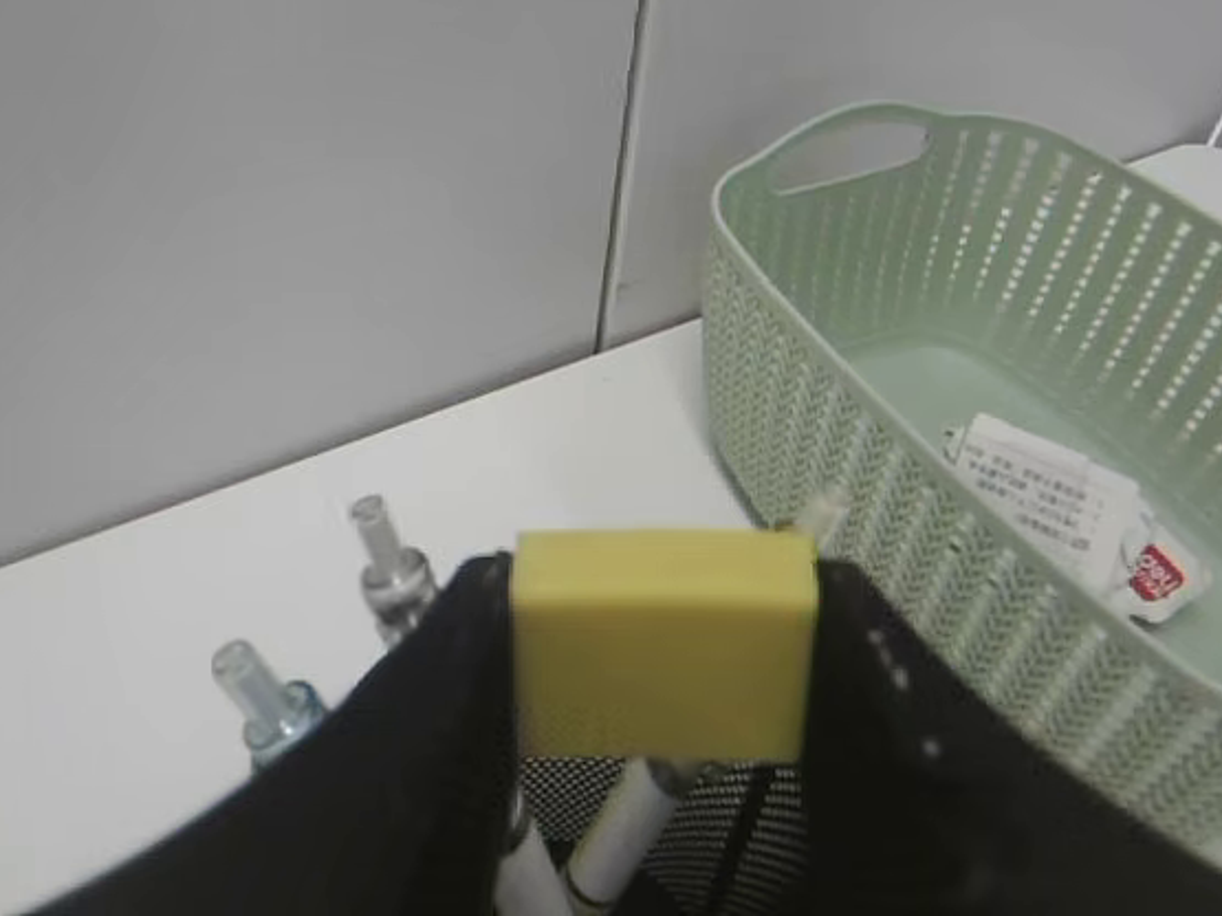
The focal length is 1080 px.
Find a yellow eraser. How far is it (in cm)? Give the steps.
Pixel: (663, 648)
Edge pixels: (516, 646), (811, 646)
Size in the image = 811 − 516 = 295 px
Actual size ≈ 2.9 cm
Depth = focal length × actual size ÷ size in the image = 1080 × 2.9 ÷ 295 = 10.6 cm
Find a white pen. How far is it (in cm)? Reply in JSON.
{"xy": [617, 829], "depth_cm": 18.4}
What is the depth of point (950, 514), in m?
0.24
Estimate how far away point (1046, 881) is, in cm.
6.4
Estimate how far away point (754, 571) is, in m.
0.11
